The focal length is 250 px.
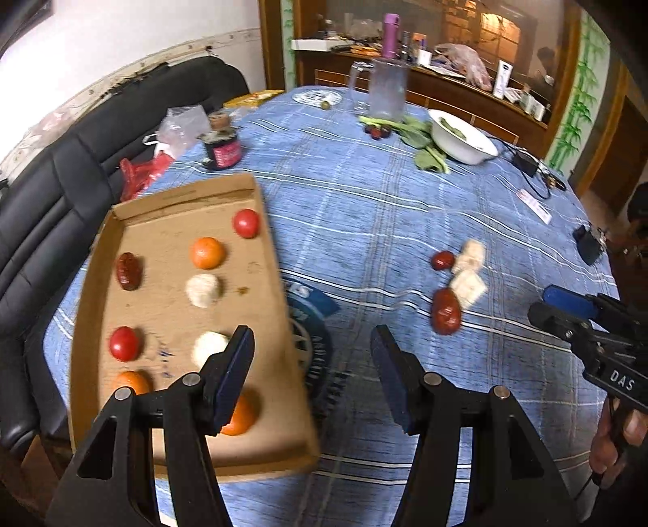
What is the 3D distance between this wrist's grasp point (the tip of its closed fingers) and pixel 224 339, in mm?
82

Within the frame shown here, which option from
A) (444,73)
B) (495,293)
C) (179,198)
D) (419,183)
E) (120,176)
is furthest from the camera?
(120,176)

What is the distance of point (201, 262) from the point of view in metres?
0.23

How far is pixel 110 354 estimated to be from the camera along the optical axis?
173mm

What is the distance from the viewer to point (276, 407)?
16.9cm

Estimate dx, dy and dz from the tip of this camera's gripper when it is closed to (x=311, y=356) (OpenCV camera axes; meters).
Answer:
(0.000, 0.039, 0.063)

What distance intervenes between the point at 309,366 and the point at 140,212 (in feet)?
0.92

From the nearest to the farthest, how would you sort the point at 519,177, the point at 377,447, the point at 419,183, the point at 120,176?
the point at 377,447 < the point at 419,183 < the point at 519,177 < the point at 120,176

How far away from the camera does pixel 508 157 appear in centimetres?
42.5

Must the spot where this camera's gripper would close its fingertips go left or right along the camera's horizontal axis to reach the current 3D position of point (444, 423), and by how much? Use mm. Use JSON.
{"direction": "right", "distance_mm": 36}

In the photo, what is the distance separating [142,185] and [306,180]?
2.061ft

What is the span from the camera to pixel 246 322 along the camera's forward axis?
0.21 m

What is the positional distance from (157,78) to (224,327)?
125.2 centimetres

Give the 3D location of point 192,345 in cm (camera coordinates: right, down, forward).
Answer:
(-10.4, 6.9, 19.0)

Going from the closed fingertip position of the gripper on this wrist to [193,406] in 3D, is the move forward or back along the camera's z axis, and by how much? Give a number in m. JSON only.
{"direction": "back", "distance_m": 0.068}

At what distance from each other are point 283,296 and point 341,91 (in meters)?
0.64

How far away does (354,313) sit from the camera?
217 mm

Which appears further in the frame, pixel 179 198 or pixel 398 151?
pixel 398 151

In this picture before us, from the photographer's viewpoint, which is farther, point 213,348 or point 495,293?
point 495,293

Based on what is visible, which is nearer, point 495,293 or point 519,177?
point 495,293

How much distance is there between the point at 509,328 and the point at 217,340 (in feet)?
0.94

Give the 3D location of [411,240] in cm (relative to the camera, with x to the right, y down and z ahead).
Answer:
(10.8, -2.8, 25.7)

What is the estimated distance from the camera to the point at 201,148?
1.248 ft

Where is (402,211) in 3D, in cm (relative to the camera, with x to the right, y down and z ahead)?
(11.4, -6.9, 29.7)

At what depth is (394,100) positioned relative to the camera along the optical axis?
401 millimetres

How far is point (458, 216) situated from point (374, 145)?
0.21m

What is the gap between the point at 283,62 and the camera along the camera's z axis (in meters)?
1.14
